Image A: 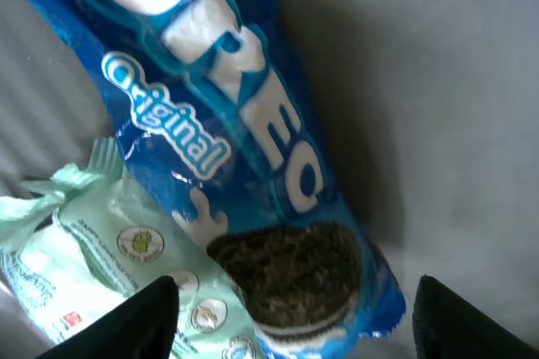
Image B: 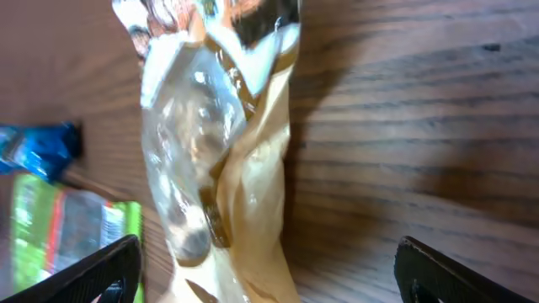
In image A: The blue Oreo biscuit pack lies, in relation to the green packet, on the right side of it in the image.
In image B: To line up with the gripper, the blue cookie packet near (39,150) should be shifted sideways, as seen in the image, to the right.
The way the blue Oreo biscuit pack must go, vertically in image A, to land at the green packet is down.
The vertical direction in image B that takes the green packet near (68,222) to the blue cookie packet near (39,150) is up.
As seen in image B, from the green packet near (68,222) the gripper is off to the right.
